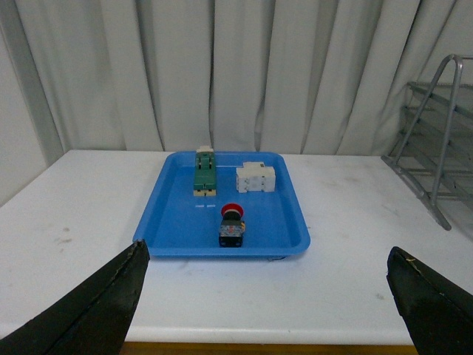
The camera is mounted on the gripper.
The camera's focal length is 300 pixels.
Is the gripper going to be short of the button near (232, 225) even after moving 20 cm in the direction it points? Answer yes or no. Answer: yes
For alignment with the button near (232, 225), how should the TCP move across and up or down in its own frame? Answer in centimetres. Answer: 1.4 cm to the left, then 21.2 cm down
